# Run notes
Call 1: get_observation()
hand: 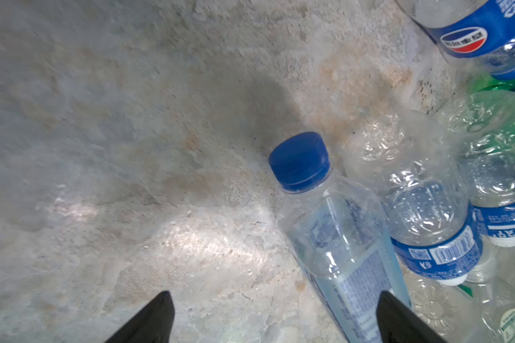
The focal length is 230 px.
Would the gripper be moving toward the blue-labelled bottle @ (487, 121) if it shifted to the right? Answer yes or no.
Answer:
yes
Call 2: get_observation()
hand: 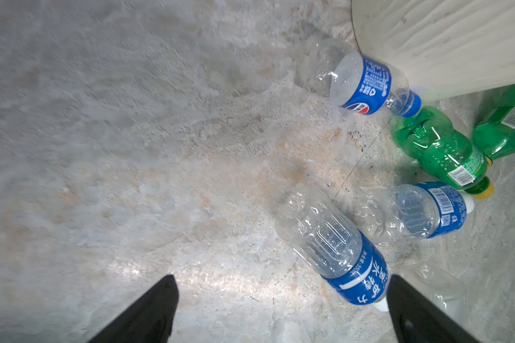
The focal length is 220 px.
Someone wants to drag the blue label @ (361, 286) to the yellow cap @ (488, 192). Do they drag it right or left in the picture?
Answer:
right
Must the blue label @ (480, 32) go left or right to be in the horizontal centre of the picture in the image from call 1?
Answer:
left
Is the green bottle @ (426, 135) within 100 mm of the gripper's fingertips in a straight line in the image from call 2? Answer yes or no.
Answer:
no
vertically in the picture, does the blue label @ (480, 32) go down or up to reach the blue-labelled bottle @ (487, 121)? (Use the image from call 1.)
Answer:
down
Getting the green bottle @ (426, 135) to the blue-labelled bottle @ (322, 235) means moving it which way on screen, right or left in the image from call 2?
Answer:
left
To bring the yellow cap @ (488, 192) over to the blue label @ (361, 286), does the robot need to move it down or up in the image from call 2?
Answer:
down
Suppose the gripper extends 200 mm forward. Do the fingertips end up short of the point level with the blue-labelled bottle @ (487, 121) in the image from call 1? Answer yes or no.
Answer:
no
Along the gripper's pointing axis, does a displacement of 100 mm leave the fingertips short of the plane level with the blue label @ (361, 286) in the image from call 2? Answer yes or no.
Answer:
no
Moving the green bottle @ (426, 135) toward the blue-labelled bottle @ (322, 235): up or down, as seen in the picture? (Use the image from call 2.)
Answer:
down
